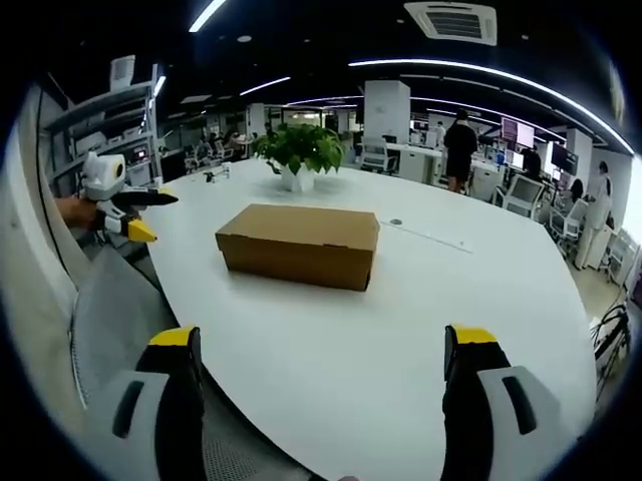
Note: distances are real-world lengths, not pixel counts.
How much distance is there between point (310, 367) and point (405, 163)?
3.259 meters

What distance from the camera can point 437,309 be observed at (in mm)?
316

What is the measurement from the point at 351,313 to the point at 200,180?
1.360 metres

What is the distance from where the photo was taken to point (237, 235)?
14.61 inches

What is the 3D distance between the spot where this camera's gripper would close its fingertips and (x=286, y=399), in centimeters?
16.7

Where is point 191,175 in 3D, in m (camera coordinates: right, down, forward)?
(-1.081, -0.506, 1.459)

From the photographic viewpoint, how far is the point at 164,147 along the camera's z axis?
478.8 cm

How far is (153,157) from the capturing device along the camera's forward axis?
1545 mm

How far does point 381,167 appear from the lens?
10.733 feet

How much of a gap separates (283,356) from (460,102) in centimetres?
694.1

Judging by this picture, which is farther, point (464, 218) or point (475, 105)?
point (475, 105)

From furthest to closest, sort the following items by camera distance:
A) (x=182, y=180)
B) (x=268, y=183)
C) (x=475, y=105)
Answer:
(x=475, y=105), (x=182, y=180), (x=268, y=183)

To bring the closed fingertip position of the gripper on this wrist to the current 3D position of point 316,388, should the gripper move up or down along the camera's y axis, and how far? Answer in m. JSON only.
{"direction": "down", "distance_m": 0.133}

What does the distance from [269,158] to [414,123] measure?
249.33 inches

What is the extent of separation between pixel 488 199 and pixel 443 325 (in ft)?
9.636

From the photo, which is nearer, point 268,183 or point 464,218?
point 464,218

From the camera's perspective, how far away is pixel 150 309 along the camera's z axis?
27.9 centimetres

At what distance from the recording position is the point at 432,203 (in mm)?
765

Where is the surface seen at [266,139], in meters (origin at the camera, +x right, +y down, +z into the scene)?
(-0.225, -0.395, 0.774)

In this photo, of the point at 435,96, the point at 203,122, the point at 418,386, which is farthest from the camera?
the point at 203,122

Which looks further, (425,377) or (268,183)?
(268,183)

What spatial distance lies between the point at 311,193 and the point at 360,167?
3042 mm

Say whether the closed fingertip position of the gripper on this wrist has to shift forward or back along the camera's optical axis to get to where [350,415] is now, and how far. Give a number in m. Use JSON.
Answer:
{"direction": "forward", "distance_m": 0.050}

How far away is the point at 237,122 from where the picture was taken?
5.950m

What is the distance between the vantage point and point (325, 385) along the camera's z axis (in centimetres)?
21.7

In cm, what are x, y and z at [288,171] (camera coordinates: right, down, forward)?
(-13.6, -26.7, 83.2)

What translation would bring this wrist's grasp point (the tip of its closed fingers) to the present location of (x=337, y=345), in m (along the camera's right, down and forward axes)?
(0.011, 0.099, 0.144)
